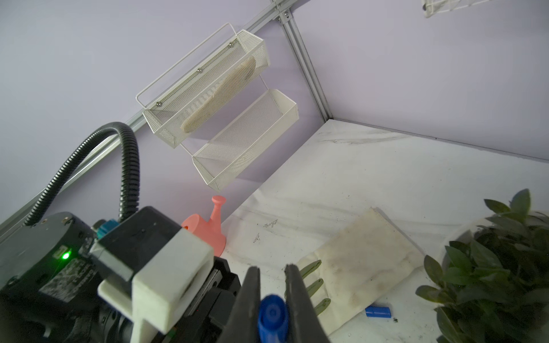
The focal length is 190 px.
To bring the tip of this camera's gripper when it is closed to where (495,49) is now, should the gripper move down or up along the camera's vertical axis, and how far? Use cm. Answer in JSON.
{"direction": "up", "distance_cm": 21.5}

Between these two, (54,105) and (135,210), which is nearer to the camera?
(135,210)

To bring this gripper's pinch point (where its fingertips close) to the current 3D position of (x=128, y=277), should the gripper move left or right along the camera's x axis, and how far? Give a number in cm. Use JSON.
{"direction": "left", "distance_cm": 5.8}

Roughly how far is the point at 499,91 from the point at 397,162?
192mm

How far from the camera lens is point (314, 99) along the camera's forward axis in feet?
2.421

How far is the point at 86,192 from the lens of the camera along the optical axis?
0.521 meters

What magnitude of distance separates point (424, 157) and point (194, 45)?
0.626 metres

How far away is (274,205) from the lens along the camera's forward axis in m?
0.591

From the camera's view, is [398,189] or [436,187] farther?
[398,189]

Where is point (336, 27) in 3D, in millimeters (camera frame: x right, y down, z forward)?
(168, -333, 491)

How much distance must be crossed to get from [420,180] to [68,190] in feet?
2.790

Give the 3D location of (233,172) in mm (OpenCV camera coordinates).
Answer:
(-105, 16, 534)

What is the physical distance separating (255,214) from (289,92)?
16.32 inches

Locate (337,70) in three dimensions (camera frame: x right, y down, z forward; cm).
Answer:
(20.2, -27.2, 58.5)

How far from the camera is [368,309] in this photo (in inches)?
11.89

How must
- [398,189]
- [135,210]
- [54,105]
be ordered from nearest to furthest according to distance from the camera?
[135,210] → [398,189] → [54,105]

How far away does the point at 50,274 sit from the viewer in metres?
0.119

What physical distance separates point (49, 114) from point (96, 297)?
52.6cm

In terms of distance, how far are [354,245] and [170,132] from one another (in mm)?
455

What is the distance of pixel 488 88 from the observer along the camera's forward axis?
0.325m

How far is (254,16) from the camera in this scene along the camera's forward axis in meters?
0.559

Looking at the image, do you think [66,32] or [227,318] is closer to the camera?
[227,318]

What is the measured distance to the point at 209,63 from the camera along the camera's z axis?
53.5 centimetres

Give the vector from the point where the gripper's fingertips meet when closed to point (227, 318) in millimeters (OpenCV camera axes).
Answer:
(-29, 47, 36)

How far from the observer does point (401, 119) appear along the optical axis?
1.666 ft

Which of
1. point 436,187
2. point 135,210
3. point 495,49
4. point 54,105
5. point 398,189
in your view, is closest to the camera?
point 135,210

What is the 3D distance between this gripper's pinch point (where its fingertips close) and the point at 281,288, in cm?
37.0
